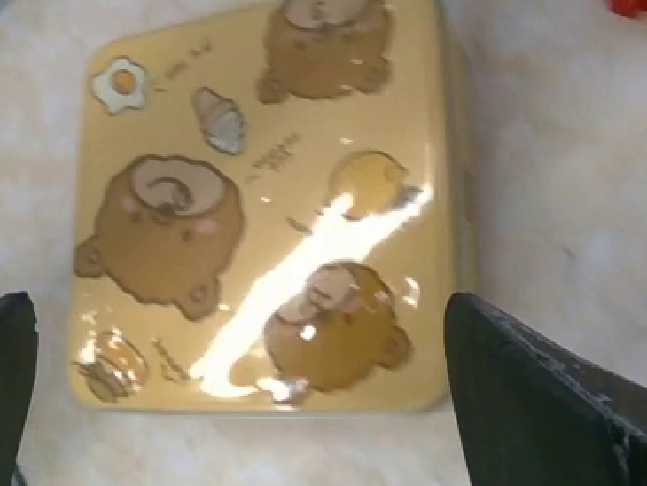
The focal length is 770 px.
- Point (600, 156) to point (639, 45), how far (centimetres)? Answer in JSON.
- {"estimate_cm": 5.3}
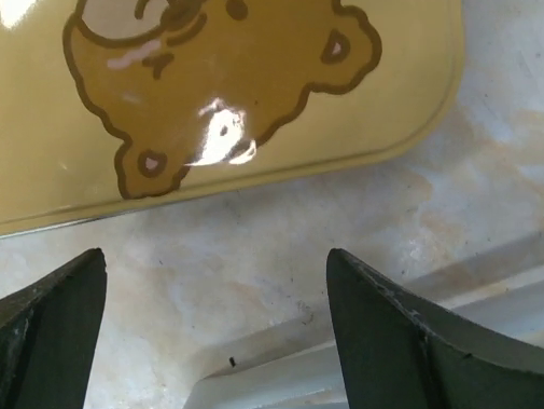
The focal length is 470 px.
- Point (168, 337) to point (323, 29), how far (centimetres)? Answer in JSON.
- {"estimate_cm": 13.3}
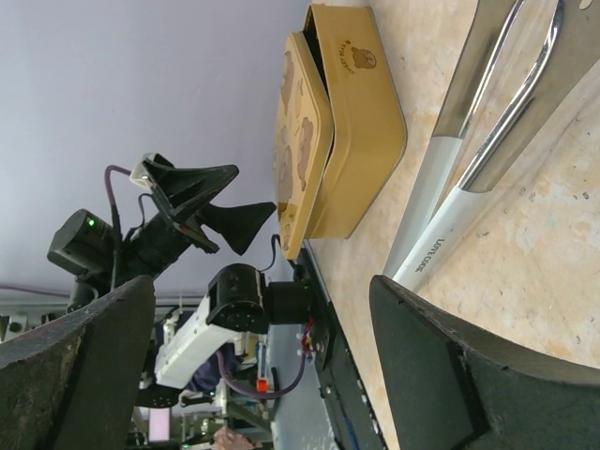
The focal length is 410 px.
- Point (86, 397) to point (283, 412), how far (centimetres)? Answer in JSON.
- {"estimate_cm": 82.6}
